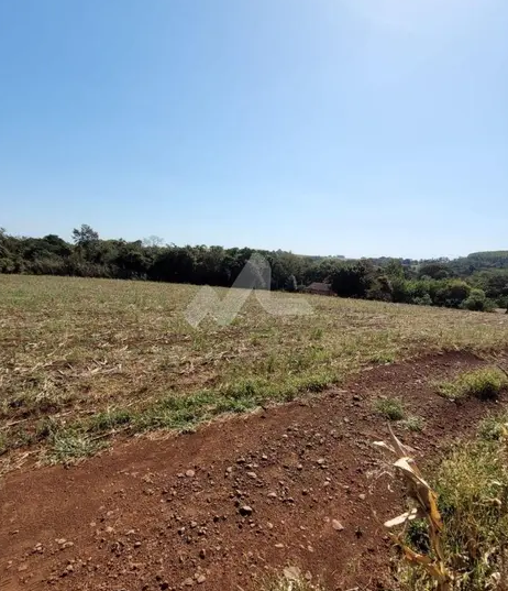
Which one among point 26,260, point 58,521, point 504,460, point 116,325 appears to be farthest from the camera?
point 26,260

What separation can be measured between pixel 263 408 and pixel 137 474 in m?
1.78

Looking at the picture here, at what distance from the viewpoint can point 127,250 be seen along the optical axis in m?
42.3

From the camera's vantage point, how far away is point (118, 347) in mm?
7295

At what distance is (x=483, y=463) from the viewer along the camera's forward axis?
3.00m

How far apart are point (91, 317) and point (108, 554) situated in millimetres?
9328

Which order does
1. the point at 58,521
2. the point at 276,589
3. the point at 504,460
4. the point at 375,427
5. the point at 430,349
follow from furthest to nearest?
the point at 430,349 → the point at 375,427 → the point at 504,460 → the point at 58,521 → the point at 276,589

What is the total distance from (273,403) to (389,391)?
198 centimetres

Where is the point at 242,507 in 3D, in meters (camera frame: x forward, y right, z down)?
(2.73, -0.10, 1.74)

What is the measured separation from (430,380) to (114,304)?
39.3ft

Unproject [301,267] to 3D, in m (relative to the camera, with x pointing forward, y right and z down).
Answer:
(45.03, 6.47, -3.72)

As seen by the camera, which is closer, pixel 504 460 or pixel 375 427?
pixel 504 460

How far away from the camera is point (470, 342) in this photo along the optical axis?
8773 mm

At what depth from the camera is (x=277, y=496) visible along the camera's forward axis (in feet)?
9.50

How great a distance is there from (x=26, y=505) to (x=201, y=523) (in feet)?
4.75

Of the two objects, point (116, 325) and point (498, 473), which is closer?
point (498, 473)

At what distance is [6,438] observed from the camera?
139 inches

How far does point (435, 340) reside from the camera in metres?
8.69

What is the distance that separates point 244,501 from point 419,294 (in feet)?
129

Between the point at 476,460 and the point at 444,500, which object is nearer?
the point at 444,500

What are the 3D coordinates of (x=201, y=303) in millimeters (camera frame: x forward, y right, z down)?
(16437, -2612, 391)

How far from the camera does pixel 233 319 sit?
11410mm

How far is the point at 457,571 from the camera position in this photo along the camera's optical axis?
2064mm
